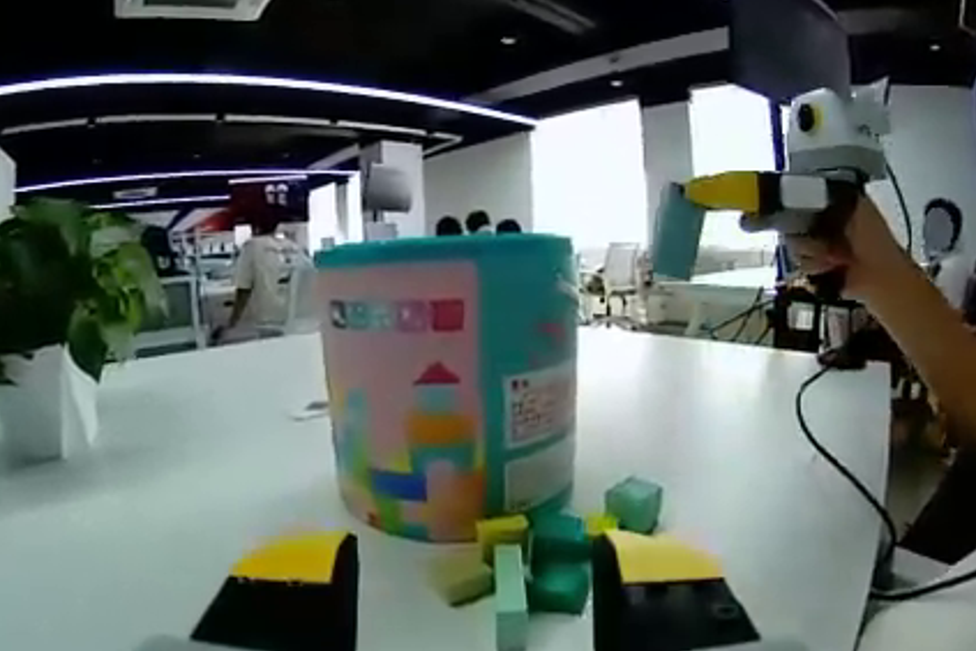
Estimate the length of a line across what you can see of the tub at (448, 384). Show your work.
Actual size ≈ 17.0 cm
Opposite edges: (332, 399), (576, 379)
Size in pixels = sqrt((576 - 332)^2 + (399 - 379)^2) = 245 px
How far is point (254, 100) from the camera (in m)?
4.661
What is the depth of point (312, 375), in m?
0.774
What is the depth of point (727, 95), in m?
4.097
